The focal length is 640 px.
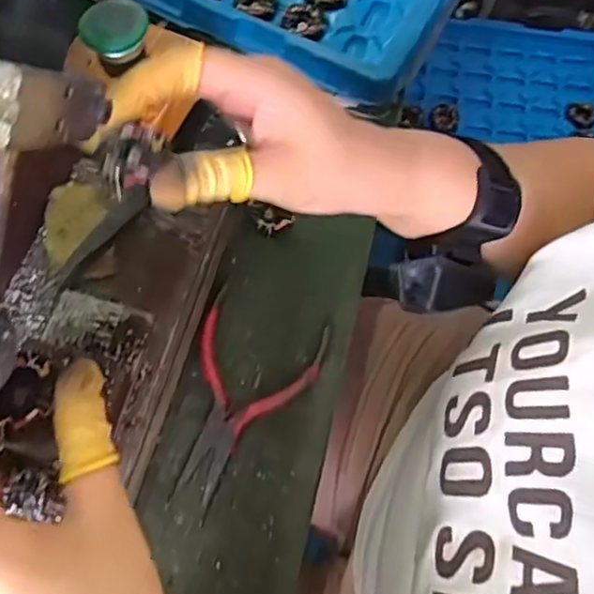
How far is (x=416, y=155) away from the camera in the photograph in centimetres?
32.1

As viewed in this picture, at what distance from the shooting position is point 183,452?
1.153 feet

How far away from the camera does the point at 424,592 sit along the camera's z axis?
31.2 centimetres

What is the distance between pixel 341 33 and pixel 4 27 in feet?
1.07

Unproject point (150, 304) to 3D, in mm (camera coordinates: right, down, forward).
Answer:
(-77, 3, 330)

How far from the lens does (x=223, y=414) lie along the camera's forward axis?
0.35 m

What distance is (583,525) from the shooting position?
263 millimetres

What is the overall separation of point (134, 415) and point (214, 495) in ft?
0.23

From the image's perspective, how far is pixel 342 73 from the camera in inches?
16.26

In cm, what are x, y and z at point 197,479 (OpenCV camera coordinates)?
(-5.4, 9.5, 35.2)

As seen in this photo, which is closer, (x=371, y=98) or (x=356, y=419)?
(x=371, y=98)

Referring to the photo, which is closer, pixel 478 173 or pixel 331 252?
pixel 478 173

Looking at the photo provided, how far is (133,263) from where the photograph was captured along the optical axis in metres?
0.34

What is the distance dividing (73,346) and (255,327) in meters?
0.11

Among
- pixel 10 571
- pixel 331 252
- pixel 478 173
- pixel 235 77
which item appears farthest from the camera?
pixel 331 252

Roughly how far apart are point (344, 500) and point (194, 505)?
0.22 meters

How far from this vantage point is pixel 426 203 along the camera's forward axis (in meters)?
0.33

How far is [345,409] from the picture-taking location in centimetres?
52.8

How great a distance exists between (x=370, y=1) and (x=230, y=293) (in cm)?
23.9

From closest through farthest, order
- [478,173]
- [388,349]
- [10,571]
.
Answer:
1. [10,571]
2. [478,173]
3. [388,349]

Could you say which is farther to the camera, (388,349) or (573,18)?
(573,18)

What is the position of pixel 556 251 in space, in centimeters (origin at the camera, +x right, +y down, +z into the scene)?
(12.2, -2.4, 32.2)

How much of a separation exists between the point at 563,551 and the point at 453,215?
153 mm
